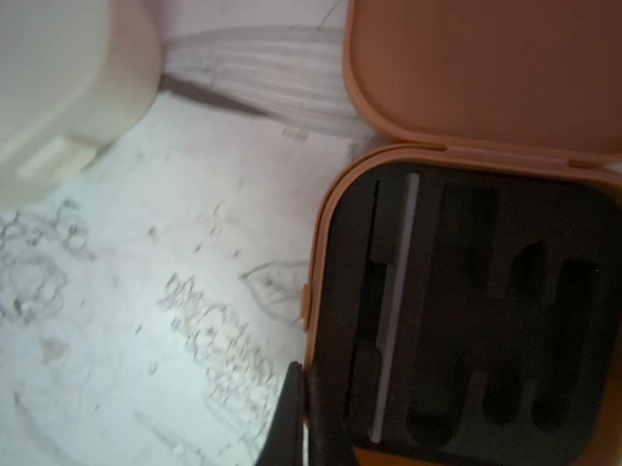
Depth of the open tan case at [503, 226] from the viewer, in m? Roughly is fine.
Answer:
0.09 m.
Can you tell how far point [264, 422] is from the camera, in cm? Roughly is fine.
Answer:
11 cm.
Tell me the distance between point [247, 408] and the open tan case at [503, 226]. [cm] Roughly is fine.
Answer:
12 cm.
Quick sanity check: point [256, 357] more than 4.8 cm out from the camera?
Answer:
Yes.
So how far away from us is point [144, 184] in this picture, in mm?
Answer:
105 mm.
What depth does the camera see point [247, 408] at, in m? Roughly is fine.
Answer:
0.11 m.
